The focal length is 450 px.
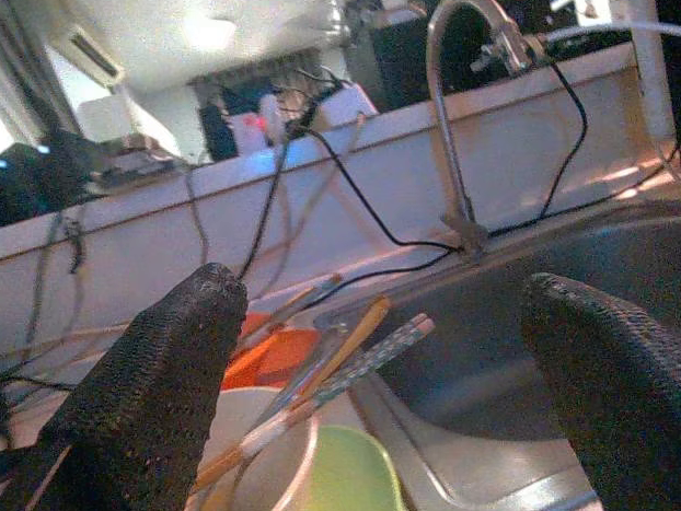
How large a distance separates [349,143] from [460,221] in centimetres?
18.2

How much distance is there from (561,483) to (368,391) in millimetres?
176

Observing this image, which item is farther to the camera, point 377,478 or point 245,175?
point 245,175

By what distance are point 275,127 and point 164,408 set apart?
0.58m

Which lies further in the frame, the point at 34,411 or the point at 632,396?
the point at 34,411

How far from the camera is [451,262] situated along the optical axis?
64.3 centimetres

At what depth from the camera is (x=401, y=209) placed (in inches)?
25.27

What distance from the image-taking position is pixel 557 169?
2.288 ft

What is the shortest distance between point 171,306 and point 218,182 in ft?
1.75

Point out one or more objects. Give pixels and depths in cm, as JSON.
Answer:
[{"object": "chopsticks", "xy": [369, 361], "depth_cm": 23.6}]

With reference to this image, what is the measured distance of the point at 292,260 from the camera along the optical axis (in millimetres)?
627

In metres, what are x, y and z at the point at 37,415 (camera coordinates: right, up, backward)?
(-0.365, -0.193, -0.534)

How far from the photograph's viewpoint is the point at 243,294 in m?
0.10

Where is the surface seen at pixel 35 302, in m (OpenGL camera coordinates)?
(-0.392, -0.060, -0.569)

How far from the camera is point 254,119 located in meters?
0.63

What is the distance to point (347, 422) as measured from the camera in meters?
0.34

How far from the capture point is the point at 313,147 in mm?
596

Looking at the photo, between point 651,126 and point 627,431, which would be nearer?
point 627,431
